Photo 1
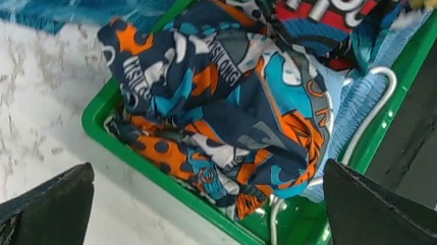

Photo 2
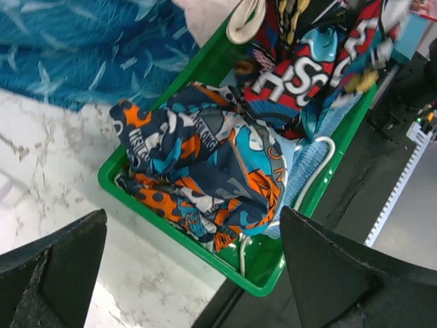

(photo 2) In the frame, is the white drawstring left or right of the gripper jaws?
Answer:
Right
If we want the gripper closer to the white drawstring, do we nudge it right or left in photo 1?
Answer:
Right
